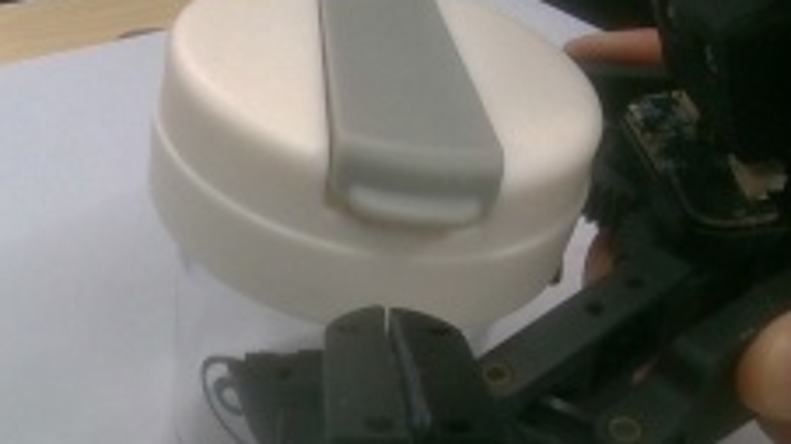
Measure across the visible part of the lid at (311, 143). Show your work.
Actual size ~ 7.3 cm
Opposite edges: (155, 116), (583, 191)
Size in the image = sqrt((583 - 155)**2 + (191 - 116)**2) = 435 px
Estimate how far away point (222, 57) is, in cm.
12.6
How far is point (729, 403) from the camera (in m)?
0.123
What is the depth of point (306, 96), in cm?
12.1
